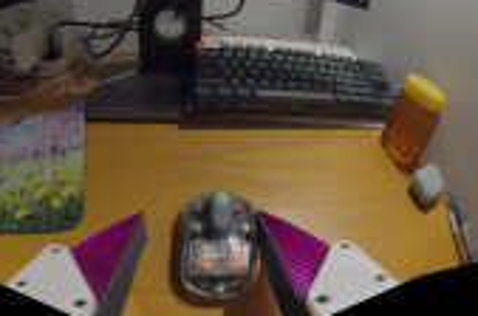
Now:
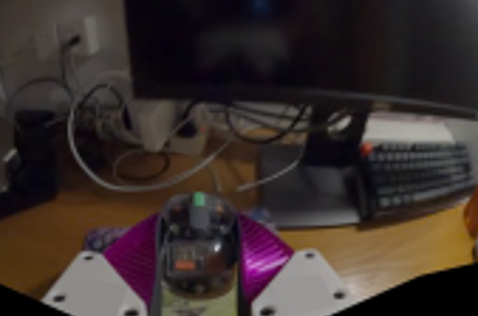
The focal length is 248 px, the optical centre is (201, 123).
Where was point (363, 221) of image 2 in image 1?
[185, 118]
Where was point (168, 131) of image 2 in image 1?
[36, 56]
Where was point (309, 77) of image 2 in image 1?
out of view
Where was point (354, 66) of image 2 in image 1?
out of view
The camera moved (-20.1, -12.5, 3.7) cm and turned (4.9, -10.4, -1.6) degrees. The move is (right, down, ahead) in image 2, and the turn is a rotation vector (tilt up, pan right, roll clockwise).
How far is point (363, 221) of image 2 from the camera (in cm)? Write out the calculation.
Same point in image 1: (185, 118)
Lens distortion: too large to triangulate
Depth by eye ≈ 29.2 cm
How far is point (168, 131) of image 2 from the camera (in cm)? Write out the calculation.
Same point in image 1: (36, 56)
Lens distortion: too large to triangulate
Depth by eye ≈ 45.4 cm
